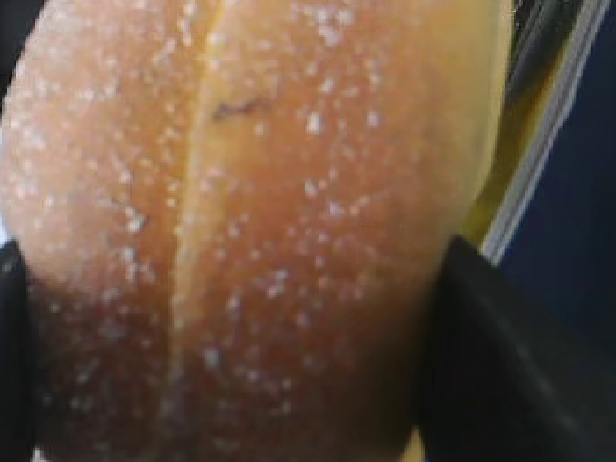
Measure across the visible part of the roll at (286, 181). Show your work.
Actual span ≈ 5.7 cm
Edge pixels: (4, 114), (460, 222)
Span in pixels = √((460 - 4)² + (222 - 114)²) = 469 px
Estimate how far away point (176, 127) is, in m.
0.095
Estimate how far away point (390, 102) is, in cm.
9.6
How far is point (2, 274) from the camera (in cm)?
10.2
